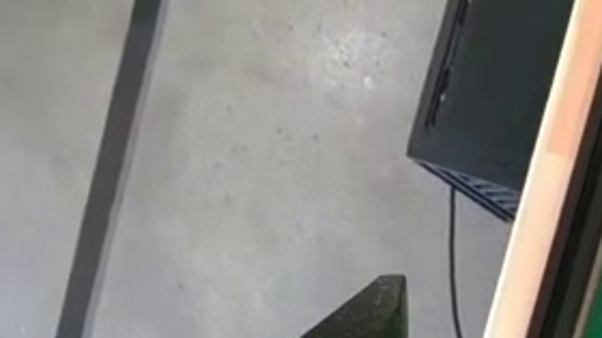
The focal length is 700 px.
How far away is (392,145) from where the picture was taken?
1282mm

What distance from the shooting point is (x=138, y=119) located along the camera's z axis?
1606 mm

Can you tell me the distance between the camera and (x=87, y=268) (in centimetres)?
167.6

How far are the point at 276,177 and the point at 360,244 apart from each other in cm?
22.4

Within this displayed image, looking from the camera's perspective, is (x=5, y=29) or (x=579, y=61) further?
(x=5, y=29)

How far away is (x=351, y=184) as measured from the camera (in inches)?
52.23

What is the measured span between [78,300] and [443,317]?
2.876 feet

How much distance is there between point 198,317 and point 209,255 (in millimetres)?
133

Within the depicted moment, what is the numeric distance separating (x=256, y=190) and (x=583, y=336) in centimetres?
114.6

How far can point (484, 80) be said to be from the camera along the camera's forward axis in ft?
2.298

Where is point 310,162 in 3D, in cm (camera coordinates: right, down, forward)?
(2.4, -1.2, 137.4)

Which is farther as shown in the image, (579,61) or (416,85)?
(416,85)

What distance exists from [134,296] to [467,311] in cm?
75.9

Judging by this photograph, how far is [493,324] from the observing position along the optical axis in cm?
33.8

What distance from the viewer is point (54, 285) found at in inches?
68.01

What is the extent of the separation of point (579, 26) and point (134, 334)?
56.42 inches

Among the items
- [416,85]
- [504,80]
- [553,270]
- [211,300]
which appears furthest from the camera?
[211,300]

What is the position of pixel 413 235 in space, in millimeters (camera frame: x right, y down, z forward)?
(207, 122, 1257)

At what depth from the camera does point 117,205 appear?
1.634m

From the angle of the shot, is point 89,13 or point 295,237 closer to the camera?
point 295,237

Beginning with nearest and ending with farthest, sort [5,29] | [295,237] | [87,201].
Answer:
[295,237] < [87,201] < [5,29]

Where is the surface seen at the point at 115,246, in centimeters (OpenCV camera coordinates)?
(-39.4, 17.1, 163.4)

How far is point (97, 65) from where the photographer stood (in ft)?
5.493
